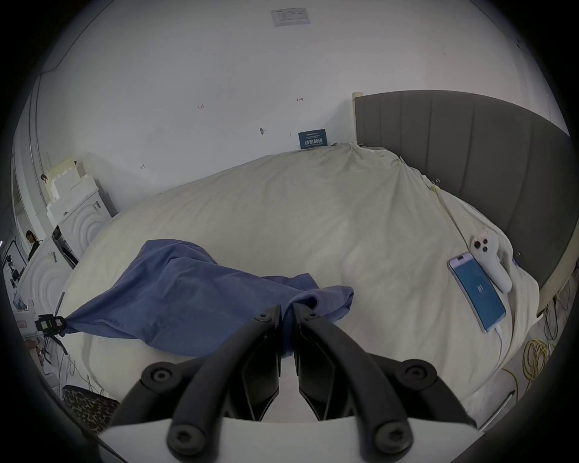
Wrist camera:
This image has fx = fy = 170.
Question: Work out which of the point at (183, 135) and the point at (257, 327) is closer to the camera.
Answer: the point at (257, 327)

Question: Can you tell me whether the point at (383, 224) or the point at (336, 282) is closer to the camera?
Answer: the point at (336, 282)

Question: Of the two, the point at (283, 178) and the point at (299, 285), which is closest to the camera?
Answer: the point at (299, 285)

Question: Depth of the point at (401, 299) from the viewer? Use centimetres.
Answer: 20.4 cm

